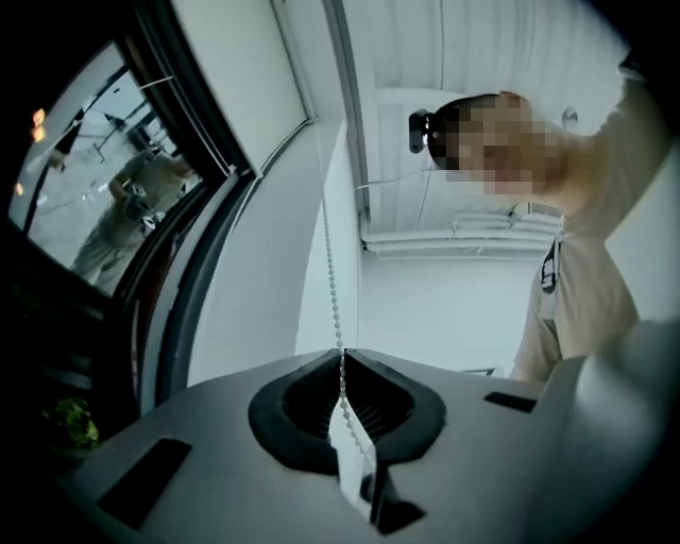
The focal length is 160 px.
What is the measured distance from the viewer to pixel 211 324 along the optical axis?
0.243 m

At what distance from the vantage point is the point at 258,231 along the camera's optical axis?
13.09 inches

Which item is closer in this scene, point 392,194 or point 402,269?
point 392,194

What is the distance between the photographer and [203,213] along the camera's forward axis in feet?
0.991

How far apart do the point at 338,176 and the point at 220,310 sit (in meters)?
0.573

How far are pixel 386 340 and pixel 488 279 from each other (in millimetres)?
1547

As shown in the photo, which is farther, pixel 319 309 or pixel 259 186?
pixel 259 186

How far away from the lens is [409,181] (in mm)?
1402

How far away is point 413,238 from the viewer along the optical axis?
5.166ft

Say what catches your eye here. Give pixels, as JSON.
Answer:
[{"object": "blind", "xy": [228, 74]}]

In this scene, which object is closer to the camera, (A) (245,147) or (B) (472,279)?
(A) (245,147)

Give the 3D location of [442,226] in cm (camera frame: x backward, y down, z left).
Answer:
(-186.9, -58.8, -134.9)

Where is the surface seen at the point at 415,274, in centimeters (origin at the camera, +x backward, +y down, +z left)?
(-184.2, 4.0, -92.1)

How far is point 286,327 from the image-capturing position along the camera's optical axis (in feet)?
0.713

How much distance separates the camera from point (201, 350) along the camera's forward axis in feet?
0.732

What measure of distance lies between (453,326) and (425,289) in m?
0.522

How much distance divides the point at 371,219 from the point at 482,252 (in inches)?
62.95

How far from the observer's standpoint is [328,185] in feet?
1.338
